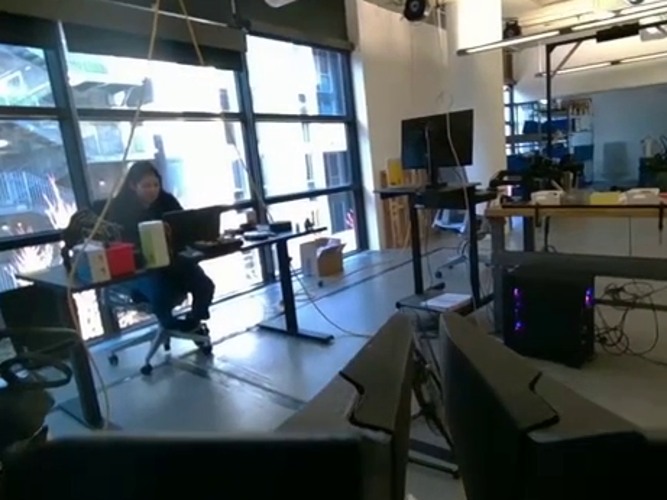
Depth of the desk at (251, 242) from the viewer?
2.80 m.
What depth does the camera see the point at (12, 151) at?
3.30 m.
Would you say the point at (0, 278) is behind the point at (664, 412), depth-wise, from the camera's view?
Yes.
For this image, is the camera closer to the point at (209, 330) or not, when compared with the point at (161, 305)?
No.
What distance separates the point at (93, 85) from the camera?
3.57 m.
